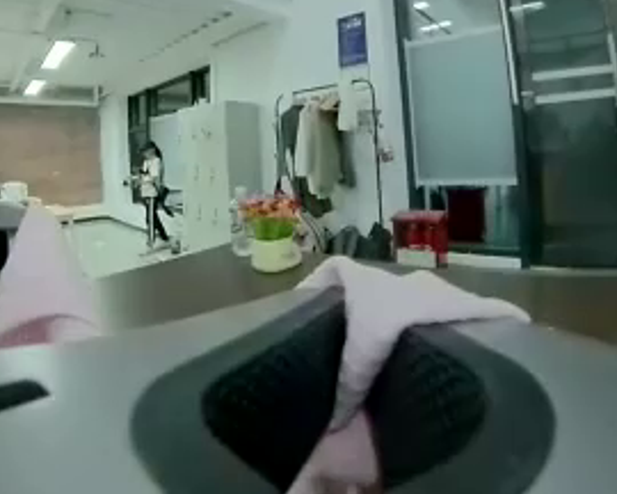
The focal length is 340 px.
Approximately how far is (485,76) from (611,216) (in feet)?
4.58

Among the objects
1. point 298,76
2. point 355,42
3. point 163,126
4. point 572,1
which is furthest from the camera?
point 163,126

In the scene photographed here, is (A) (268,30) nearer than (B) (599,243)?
No

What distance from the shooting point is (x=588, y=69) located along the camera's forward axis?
5.456ft

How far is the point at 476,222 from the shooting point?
8.773 feet

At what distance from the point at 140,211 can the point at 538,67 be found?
6.44 metres

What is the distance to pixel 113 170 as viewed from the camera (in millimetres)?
6368

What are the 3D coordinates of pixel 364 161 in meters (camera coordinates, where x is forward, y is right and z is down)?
(2.717, 0.451, -0.679)

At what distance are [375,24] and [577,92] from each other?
5.380 ft

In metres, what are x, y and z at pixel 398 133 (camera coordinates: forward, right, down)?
(2.641, 0.736, -0.898)

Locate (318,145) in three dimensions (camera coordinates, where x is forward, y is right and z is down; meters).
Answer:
(2.433, 0.067, -0.726)

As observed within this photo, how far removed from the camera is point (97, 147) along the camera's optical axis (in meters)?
6.27

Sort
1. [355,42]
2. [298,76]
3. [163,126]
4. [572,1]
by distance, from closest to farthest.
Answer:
1. [572,1]
2. [355,42]
3. [298,76]
4. [163,126]

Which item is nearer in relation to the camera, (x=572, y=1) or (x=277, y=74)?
(x=572, y=1)

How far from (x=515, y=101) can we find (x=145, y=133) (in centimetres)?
611.9

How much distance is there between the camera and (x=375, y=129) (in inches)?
92.66

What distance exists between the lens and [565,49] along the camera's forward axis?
1706 millimetres

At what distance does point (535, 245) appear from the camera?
91.21 inches

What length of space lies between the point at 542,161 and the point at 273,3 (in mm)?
2748

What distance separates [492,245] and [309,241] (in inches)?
58.19

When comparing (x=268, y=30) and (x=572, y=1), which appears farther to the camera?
(x=268, y=30)

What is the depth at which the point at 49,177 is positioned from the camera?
18.714 ft

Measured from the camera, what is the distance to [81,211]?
6284 mm
